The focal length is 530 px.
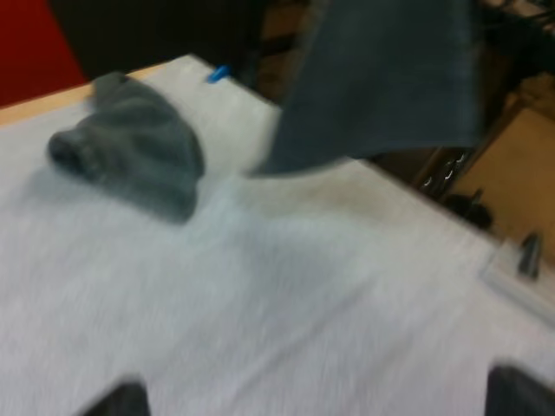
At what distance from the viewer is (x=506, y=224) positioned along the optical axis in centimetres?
174.7

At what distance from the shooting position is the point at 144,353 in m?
0.446

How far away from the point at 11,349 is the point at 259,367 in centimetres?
20.0

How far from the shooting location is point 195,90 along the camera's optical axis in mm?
753

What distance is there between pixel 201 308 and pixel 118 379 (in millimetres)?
98

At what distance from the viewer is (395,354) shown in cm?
51.3

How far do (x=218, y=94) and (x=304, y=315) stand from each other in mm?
384

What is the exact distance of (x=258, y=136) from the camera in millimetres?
710

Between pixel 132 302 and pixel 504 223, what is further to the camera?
pixel 504 223

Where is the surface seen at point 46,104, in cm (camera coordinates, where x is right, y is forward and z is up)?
(-29.5, 65.0, 13.8)

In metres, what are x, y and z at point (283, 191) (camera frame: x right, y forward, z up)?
(-0.006, 0.642, 0.031)

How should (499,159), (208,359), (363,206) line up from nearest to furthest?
(208,359) → (363,206) → (499,159)

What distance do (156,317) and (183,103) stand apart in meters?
0.351

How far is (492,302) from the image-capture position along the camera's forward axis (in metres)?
0.593

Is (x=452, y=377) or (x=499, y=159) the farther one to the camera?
(x=499, y=159)

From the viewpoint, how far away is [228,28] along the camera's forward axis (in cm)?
114.9

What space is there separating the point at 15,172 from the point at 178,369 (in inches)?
11.01

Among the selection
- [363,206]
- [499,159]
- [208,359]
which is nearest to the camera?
[208,359]

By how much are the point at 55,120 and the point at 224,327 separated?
1.117 feet

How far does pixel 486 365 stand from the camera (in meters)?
0.529

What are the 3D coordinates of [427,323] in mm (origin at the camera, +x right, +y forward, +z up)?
(145, 551, -111)

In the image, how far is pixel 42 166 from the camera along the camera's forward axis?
56.7 cm
